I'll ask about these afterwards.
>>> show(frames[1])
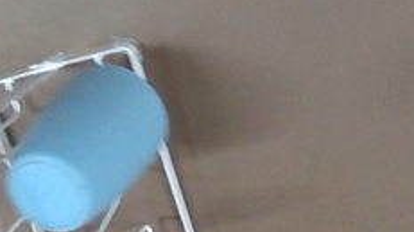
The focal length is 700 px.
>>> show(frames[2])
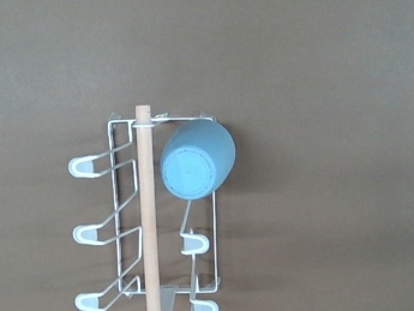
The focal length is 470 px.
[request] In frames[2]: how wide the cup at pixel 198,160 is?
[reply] Approximately 67 millimeters.
